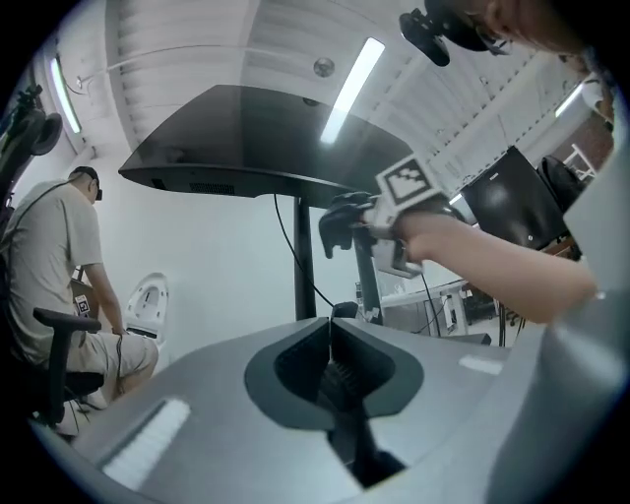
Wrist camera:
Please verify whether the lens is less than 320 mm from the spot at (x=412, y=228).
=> Yes
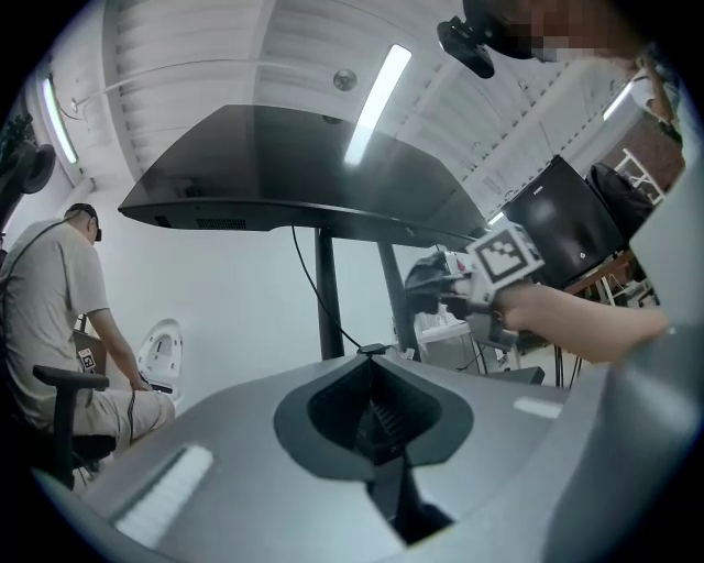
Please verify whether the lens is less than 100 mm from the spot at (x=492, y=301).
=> No
